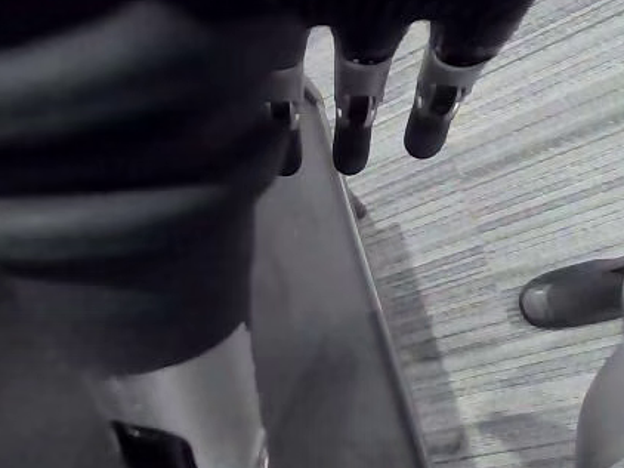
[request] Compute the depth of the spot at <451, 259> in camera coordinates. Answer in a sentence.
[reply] It's 60.0 cm away.
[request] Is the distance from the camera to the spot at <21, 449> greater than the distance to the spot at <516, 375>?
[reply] No
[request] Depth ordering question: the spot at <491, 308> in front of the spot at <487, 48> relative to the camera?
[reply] No
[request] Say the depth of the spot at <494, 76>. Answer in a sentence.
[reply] Its depth is about 61.6 cm.
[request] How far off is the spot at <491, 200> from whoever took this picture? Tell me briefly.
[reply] 59.4 cm or so.
